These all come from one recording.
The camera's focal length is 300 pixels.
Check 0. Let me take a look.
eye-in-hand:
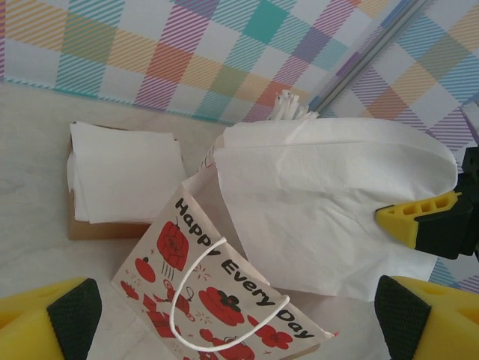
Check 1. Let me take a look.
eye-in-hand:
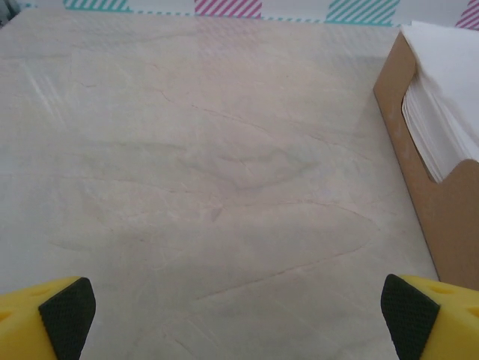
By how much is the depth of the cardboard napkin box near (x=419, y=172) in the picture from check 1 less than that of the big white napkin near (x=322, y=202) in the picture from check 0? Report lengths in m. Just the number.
0.079
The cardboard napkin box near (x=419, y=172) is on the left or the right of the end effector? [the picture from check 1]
right
